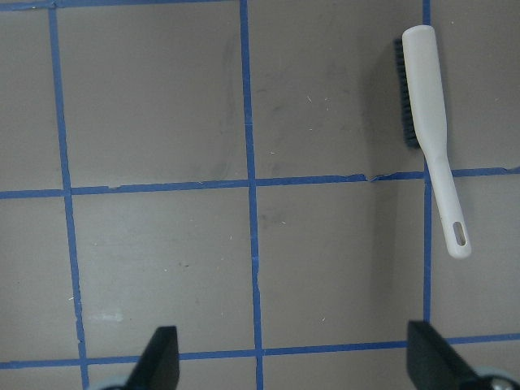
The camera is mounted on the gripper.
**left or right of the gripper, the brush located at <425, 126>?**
right

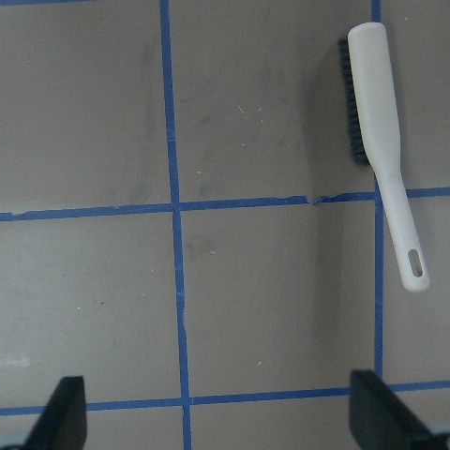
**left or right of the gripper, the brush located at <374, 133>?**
right

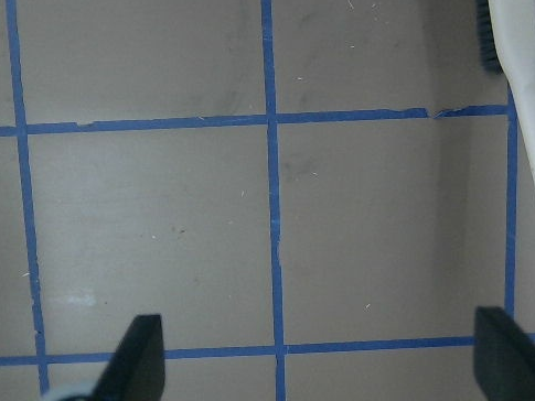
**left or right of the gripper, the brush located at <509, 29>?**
right

